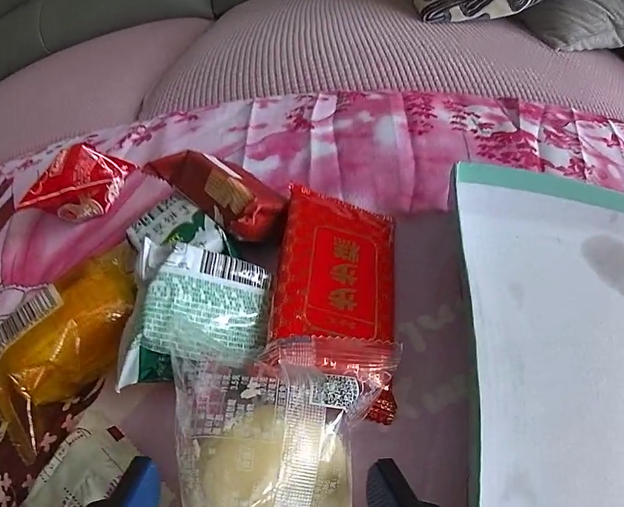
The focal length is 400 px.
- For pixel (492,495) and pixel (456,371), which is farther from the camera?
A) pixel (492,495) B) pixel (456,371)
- B
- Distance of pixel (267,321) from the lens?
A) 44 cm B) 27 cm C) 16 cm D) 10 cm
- C
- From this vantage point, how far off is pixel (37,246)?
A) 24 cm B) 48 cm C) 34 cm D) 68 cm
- A
